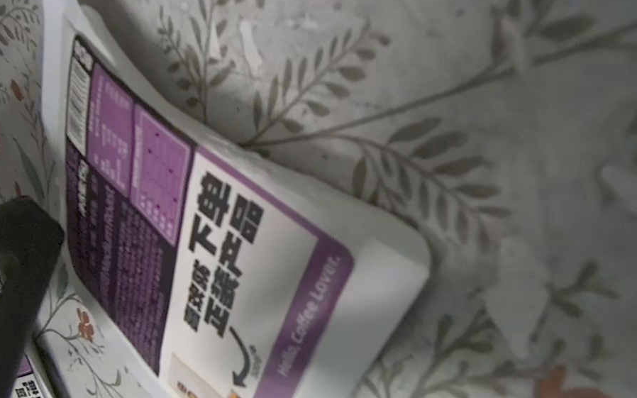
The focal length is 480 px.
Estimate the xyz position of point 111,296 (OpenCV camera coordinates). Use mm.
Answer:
(-68, 30, 149)

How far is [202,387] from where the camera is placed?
0.126 m

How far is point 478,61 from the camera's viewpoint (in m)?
0.076

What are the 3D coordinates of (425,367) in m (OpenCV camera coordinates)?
(0.021, 0.031, 0.092)

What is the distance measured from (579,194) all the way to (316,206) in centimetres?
4.3

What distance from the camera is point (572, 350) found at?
74mm

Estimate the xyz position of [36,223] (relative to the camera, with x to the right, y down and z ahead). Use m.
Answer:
(-0.089, 0.008, 0.144)

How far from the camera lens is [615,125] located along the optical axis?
0.066 meters

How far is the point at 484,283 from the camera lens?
0.266 feet

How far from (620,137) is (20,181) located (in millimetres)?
227

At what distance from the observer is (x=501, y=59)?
74mm

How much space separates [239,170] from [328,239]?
0.95 inches

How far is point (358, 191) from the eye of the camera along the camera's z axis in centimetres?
9.4

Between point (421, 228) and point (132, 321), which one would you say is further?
point (132, 321)

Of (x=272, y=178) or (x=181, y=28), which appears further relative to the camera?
(x=181, y=28)

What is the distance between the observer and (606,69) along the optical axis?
66 mm

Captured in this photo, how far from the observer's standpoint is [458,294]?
8.5 cm

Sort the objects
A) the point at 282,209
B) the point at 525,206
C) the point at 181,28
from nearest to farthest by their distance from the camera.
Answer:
the point at 525,206, the point at 282,209, the point at 181,28

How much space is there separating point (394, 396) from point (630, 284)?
4.9cm

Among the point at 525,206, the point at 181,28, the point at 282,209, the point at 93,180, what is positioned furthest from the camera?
the point at 93,180

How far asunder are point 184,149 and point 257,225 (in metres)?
0.025

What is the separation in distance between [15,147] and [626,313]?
22.5cm

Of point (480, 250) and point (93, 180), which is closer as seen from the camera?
point (480, 250)
